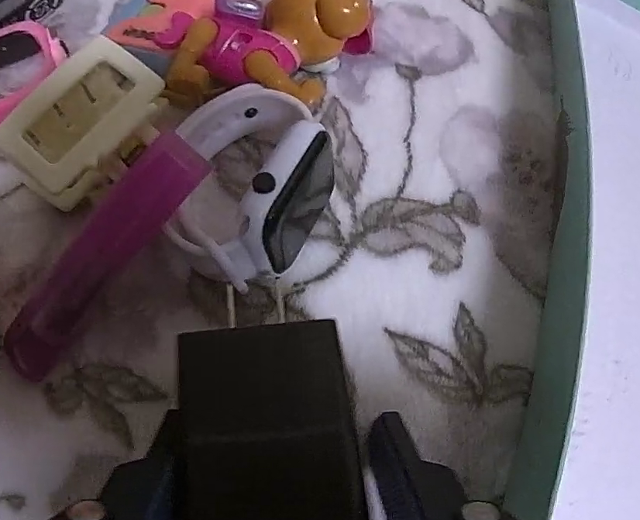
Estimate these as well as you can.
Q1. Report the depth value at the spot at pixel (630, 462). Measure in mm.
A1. It's about 120 mm away.

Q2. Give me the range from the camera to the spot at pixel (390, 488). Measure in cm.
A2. Roughly 9.5 cm from the viewpoint.

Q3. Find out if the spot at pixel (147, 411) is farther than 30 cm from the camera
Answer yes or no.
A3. no

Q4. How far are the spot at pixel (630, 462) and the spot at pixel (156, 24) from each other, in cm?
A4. 21.9 cm or so.

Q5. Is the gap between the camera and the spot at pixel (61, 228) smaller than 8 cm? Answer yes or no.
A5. no

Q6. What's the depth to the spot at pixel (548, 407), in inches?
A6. Maybe 4.4 in.

